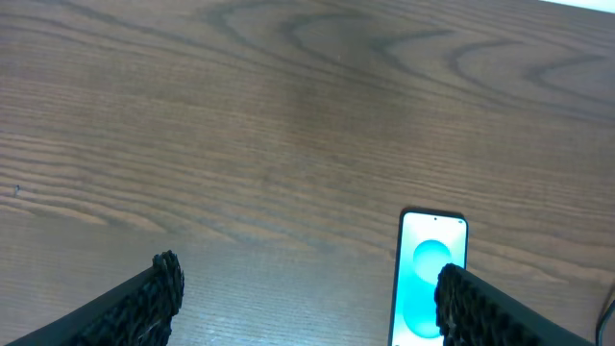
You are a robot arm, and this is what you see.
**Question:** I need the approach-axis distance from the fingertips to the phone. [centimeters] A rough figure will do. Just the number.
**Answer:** 21

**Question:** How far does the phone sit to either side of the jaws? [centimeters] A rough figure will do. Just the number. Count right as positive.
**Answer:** 14

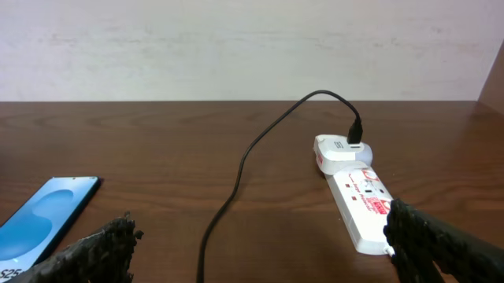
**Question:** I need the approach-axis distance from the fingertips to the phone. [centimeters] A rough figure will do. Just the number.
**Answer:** 14

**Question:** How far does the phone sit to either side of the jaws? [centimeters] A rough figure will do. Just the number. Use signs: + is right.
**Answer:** -24

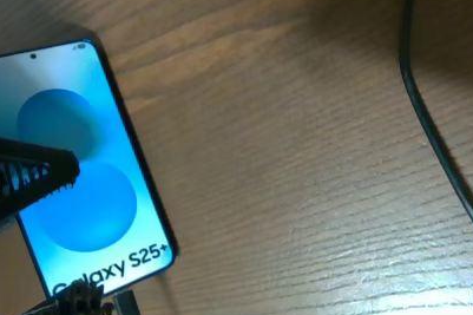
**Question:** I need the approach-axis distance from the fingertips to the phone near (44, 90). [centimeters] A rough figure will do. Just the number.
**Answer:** 16

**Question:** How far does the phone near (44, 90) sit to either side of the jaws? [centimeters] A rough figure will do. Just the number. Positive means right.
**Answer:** -14

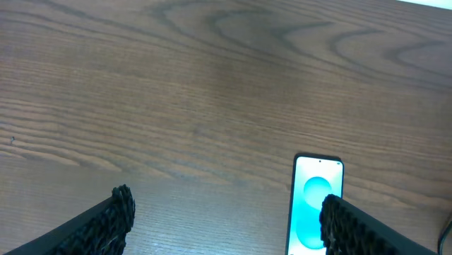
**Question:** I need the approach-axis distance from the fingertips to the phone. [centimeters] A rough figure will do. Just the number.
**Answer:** 21

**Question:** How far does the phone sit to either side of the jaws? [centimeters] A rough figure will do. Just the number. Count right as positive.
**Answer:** 14

